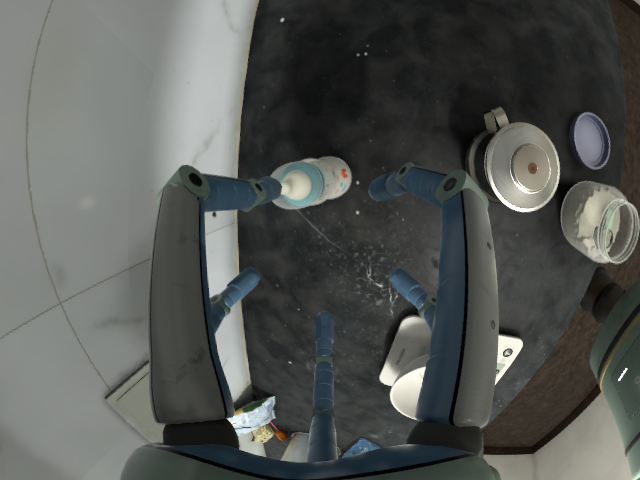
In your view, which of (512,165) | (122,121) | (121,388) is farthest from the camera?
(121,388)

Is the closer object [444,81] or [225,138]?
[444,81]

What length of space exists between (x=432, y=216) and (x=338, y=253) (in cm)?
14.6

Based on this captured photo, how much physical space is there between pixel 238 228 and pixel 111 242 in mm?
236

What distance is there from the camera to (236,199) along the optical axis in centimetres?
9.5

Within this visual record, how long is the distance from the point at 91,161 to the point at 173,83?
13.7 centimetres

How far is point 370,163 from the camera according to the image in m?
0.30

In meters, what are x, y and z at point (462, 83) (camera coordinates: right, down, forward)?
(0.177, -0.194, 0.223)

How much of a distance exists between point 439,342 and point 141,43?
0.34 metres

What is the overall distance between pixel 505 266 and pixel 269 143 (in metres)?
0.39

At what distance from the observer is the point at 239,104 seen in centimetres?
33.9

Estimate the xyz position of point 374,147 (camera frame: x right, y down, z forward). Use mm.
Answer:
(70, -119, 294)

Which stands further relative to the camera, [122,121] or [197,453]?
[122,121]

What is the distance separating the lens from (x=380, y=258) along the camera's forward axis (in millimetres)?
339

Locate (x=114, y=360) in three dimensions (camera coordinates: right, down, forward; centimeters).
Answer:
(-26.6, 15.6, 20.9)

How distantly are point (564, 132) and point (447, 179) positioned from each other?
0.32m

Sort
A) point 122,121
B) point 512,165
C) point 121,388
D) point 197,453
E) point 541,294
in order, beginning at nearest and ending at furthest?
1. point 197,453
2. point 512,165
3. point 122,121
4. point 121,388
5. point 541,294

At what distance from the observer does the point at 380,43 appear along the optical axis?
24.2 cm

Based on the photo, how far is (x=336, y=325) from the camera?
15.97 inches

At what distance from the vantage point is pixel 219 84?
0.938 ft

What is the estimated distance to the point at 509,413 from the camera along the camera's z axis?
118.9 centimetres

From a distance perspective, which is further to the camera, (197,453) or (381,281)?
(381,281)

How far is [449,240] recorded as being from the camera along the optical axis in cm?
5.6
